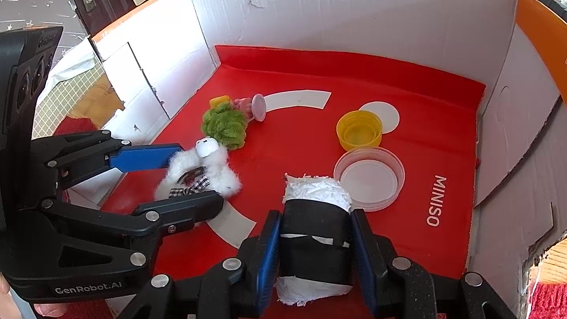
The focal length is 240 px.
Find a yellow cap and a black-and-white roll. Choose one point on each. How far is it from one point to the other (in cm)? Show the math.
Yellow cap: pixel (358, 131), depth ≈ 15.9 cm
Black-and-white roll: pixel (316, 231), depth ≈ 10.0 cm
Gap in the image plane ≈ 5.6 cm
Depth gap = 15.9 − 10.0 = 5.9 cm
Total distance = √(gap in the image plane² + depth gap²) = √(5.6² + 5.9²) = 8.1 cm
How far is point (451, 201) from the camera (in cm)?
12.6
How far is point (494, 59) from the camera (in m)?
0.123
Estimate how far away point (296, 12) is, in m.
0.172
